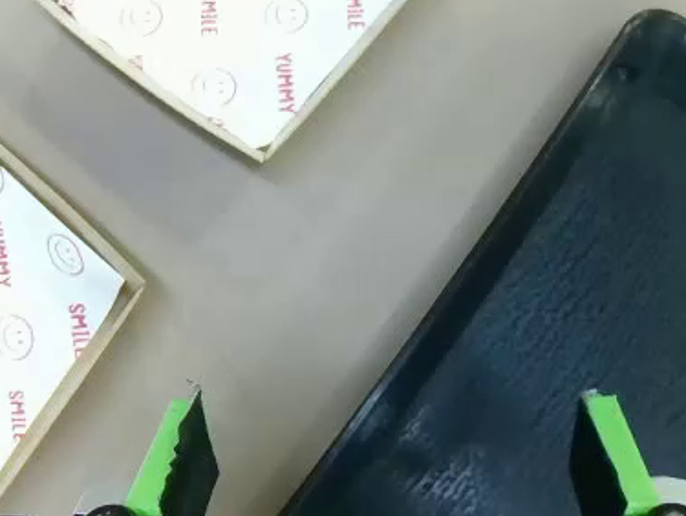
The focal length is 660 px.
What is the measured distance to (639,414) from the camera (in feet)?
0.824

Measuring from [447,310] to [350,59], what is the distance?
0.107 m

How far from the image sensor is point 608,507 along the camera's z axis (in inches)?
4.23

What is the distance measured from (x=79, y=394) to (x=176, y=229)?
7.5 cm

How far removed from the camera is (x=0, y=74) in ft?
0.830

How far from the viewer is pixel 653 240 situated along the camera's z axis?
0.261 meters

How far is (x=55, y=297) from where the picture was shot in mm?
244

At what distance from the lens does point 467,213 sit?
0.854 feet

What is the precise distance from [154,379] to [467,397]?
0.391ft

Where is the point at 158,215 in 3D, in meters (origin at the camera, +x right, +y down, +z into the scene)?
(-0.072, -0.016, 0.251)

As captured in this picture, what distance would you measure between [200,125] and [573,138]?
14.7 centimetres

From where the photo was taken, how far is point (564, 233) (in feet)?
0.848

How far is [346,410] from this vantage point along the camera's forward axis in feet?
0.812

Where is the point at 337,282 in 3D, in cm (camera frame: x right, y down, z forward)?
(-0.2, 0.9, 25.3)

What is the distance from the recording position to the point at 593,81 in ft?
0.786

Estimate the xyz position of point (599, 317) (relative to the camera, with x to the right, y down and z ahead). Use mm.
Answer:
(103, 25, 255)

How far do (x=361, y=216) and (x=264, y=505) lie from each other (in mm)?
118

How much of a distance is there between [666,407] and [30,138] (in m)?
0.288

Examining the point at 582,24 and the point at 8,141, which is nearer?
the point at 8,141
